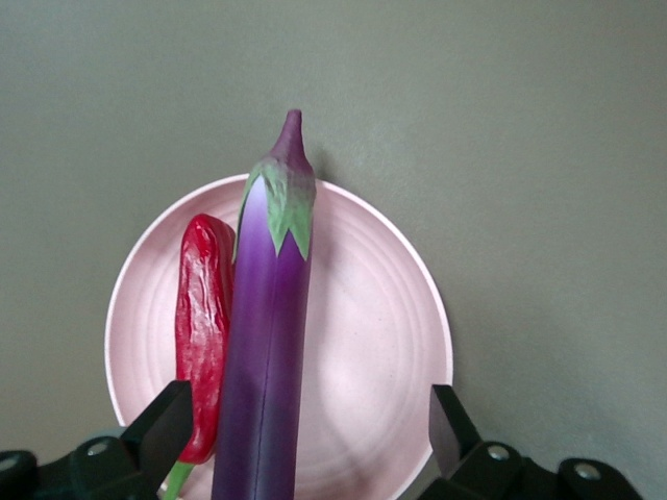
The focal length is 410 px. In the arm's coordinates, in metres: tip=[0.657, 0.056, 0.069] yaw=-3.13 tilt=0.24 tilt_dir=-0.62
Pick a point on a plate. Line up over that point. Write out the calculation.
Plate: at (378, 343)
Where the gripper would land: (342, 368)
Gap right in the image ≈ 0.021 m
Gap up in the image ≈ 0.016 m
Image right, in the arm's axes = (cos(yaw), sin(yaw)) = (cos(-3.13), sin(-3.13)) = (-1.000, -0.012)
Image up, in the arm's axes = (-sin(yaw), cos(yaw)) = (0.012, -1.000)
Move = gap right * image right + gap up * image up = 0.021 * (-1.000, -0.012) + 0.016 * (0.012, -1.000) = (-0.021, -0.016) m
New position = tip + move = (0.657, 0.056) + (-0.021, -0.016) = (0.636, 0.040) m
Length of the move = sqrt((-0.021)^2 + (-0.016)^2) = 0.026 m
Lined up to begin with (within 0.02 m)? 0.026 >= 0.02, so no
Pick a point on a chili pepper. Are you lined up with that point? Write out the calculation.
Chili pepper: at (206, 245)
Where the gripper would land: (342, 368)
Gap right in the image ≈ -0.068 m
Gap up in the image ≈ 0.072 m
Image right, in the arm's axes = (cos(yaw), sin(yaw)) = (cos(-3.13), sin(-3.13)) = (-1.000, -0.012)
Image up, in the arm's axes = (-sin(yaw), cos(yaw)) = (0.012, -1.000)
Move = gap right * image right + gap up * image up = -0.068 * (-1.000, -0.012) + 0.072 * (0.012, -1.000) = (0.069, -0.071) m
New position = tip + move = (0.657, 0.056) + (0.069, -0.071) = (0.726, -0.015) m
Length of the move = sqrt(0.069^2 + (-0.071)^2) = 0.099 m
Lined up (within 0.02 m)? 0.099 >= 0.02, so no
